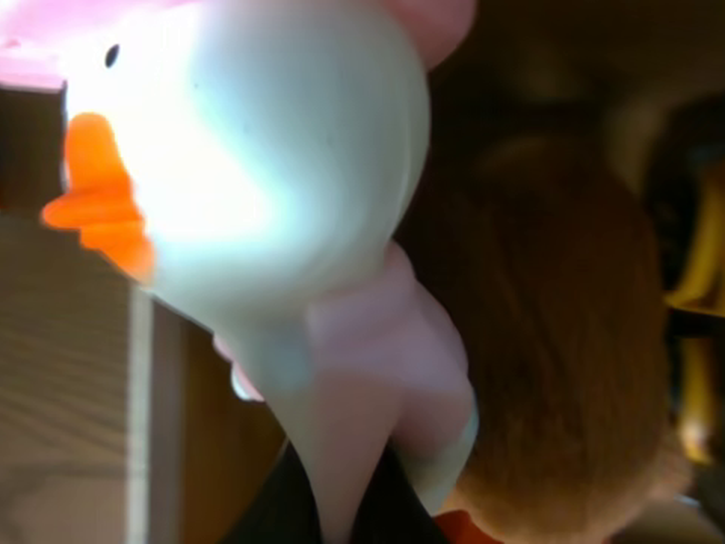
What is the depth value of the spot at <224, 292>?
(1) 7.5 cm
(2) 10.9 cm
1
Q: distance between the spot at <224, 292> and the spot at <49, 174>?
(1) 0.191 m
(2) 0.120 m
1
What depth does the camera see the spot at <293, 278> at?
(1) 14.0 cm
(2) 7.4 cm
2
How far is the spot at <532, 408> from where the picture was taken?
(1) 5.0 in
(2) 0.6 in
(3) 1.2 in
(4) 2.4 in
1
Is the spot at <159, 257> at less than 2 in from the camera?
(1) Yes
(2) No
2
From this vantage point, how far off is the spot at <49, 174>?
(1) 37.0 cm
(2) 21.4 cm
2
